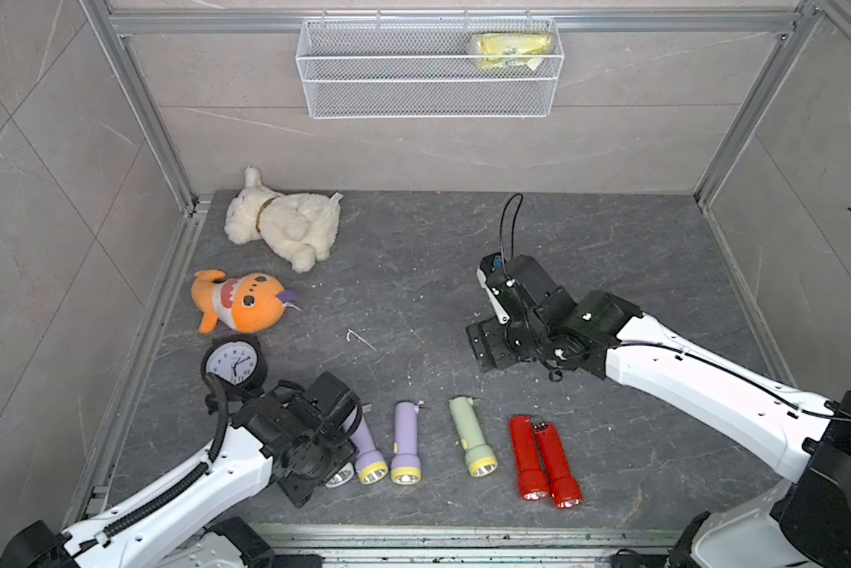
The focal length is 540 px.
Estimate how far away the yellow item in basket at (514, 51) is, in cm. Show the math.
Physical span: about 10.9 cm
Edges: (480, 51), (547, 51)
Span in the image = 547 - 480 = 67 px
Depth = focal length * physical span / span in the image = 540 * 10.9 / 67 = 87.9 cm
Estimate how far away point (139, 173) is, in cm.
106.1
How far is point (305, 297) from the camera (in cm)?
107.3
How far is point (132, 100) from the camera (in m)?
1.033
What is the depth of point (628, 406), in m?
0.918
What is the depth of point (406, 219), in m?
1.197
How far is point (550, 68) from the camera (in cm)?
90.9
